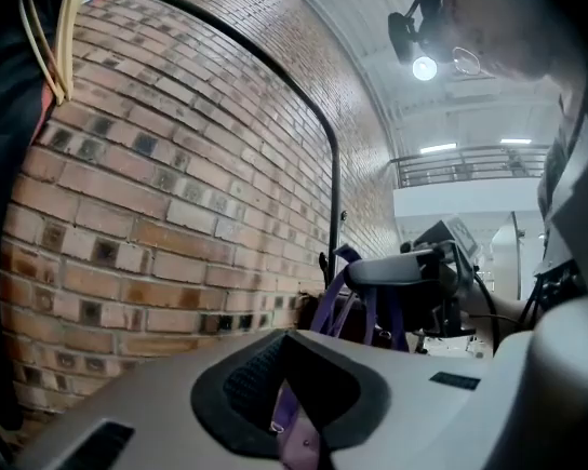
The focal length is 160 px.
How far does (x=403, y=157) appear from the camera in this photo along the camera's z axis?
140.38 inches

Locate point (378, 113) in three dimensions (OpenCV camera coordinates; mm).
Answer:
(2202, -3150, 3511)

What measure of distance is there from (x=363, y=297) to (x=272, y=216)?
0.42 m

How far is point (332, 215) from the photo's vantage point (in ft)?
1.28

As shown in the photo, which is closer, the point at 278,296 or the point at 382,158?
the point at 278,296

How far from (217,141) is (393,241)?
343.6cm

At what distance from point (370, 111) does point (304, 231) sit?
3.07 m

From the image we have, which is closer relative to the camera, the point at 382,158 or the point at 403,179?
the point at 382,158

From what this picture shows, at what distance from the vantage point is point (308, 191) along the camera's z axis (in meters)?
0.71

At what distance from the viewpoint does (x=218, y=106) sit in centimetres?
39.6

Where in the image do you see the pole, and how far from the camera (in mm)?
(336, 173), 421 mm

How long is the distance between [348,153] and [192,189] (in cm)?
117.4

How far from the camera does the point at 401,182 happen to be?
3.55m

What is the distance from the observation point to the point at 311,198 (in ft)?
2.40

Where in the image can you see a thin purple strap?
(302, 448)

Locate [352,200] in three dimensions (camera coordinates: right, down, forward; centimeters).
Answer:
(43.0, -25.6, 116.0)

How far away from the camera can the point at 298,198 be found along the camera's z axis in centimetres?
65.9

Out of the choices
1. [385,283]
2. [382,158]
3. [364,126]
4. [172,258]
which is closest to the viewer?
[385,283]

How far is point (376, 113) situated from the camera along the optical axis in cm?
307.0
